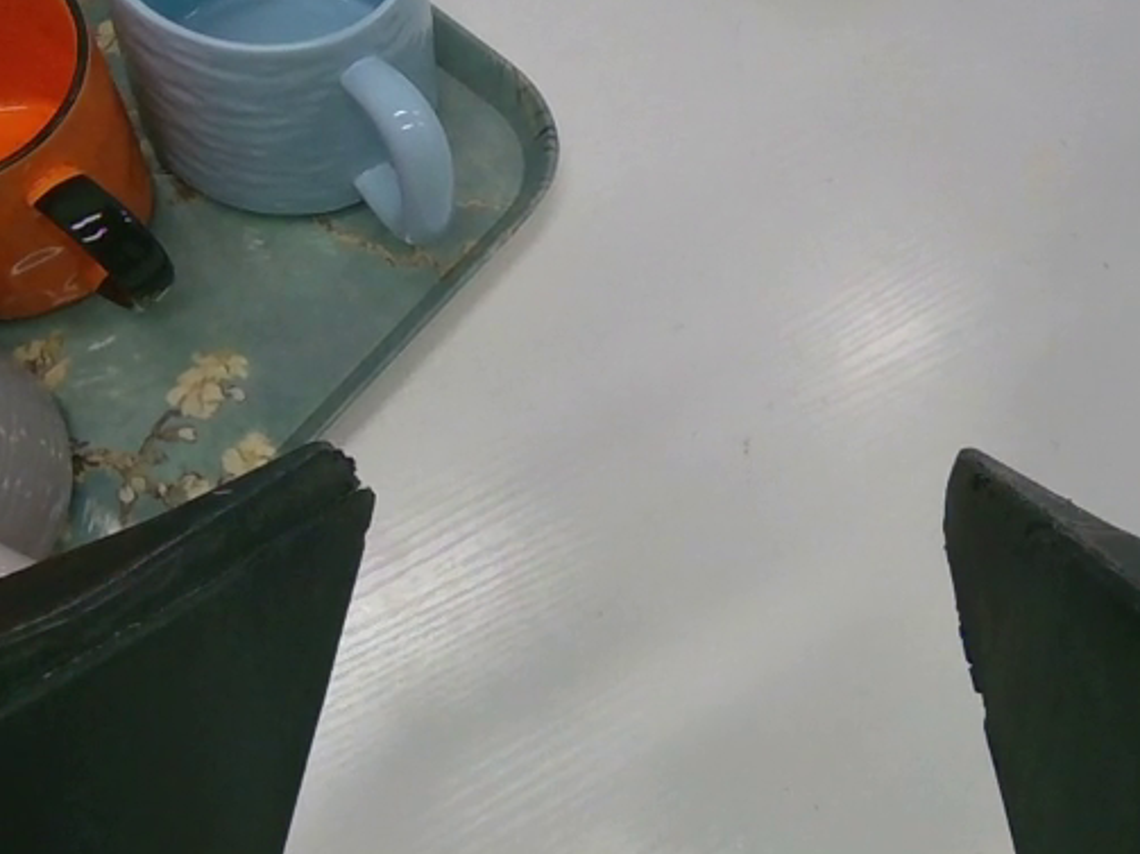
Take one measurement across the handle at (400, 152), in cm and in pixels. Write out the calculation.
True size ~ 5.7 cm
Edge pixels: (389, 64), (412, 243)
Size in pixels = sqrt((412 - 389)**2 + (243 - 64)**2) = 180 px
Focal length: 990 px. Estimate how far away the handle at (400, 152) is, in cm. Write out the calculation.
Distance from the camera = focal length * true size / size in pixels = 990 * 5.7 / 180 = 31.4 cm
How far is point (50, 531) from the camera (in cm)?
28.0
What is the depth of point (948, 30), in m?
0.450
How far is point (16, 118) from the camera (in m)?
0.318
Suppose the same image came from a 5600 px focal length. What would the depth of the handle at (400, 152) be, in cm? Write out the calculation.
Distance from the camera = focal length * true size / size in pixels = 5600 * 5.7 / 180 = 177.3 cm
